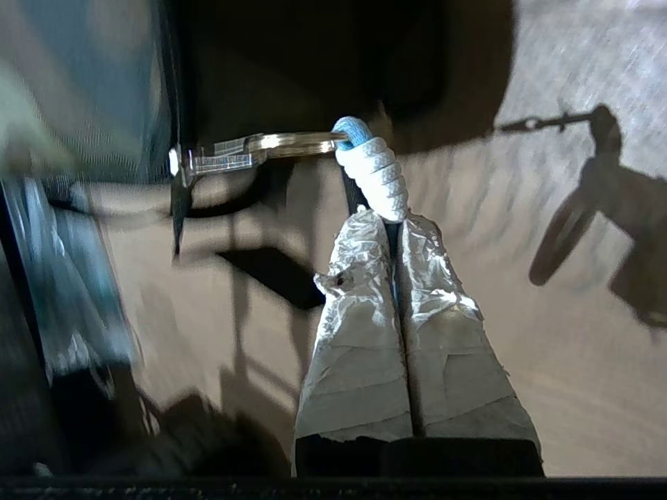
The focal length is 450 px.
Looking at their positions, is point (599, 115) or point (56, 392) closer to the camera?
point (599, 115)

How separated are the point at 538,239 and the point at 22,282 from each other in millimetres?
757

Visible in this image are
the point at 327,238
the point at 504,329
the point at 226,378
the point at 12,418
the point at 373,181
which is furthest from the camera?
the point at 12,418

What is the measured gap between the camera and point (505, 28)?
21.3cm

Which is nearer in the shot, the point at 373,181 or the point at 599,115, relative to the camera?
the point at 373,181

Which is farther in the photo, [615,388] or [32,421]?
[32,421]

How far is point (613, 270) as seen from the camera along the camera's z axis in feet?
0.705

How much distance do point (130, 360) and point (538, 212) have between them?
28.00 inches

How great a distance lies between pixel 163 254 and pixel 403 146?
377 mm

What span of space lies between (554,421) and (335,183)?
21.0 centimetres

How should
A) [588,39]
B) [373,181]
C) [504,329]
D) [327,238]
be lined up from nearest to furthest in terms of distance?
[373,181]
[588,39]
[504,329]
[327,238]

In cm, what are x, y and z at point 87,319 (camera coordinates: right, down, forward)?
(-37.7, 10.8, 69.7)

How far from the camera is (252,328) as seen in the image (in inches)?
18.23

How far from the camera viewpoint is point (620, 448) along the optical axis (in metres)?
0.240

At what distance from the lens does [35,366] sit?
2.454ft

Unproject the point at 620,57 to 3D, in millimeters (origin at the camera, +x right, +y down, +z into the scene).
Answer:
(123, -83, 187)

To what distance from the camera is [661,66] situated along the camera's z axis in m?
0.178

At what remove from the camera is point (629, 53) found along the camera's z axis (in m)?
0.184

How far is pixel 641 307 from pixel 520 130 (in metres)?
0.106

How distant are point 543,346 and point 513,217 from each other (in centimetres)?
7.8

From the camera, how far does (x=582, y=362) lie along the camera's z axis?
0.240 meters

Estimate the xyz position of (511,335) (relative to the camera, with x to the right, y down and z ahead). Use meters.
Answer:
(0.107, 0.052, 0.265)

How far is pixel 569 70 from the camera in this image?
7.91 inches
